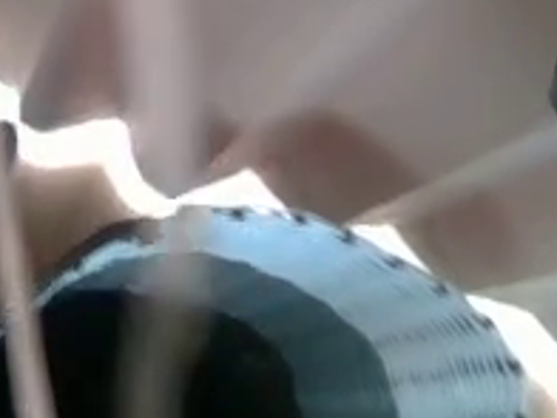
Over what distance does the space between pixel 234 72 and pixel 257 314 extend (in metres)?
0.25

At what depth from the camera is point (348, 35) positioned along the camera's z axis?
2.200 feet

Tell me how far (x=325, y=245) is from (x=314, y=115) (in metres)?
0.16

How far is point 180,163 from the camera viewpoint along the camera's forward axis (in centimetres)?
100.0

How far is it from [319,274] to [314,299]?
59 millimetres

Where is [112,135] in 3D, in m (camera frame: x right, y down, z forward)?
(-0.190, -0.086, 1.041)

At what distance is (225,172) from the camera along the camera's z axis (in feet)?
3.26

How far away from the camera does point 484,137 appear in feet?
2.56

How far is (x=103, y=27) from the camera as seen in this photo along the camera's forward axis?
2.499ft

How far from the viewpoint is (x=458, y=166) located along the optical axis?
2.759 ft

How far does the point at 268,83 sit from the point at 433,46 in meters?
0.17

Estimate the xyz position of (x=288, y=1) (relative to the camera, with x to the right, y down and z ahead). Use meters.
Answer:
(0.006, -0.148, 0.649)

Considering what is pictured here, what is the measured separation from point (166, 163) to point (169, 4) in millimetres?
333

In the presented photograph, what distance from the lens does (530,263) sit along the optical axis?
97.6 centimetres

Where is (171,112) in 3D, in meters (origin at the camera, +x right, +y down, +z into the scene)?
(-0.105, -0.096, 0.898)

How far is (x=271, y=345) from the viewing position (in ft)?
3.11

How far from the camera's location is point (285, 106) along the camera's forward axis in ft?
2.66
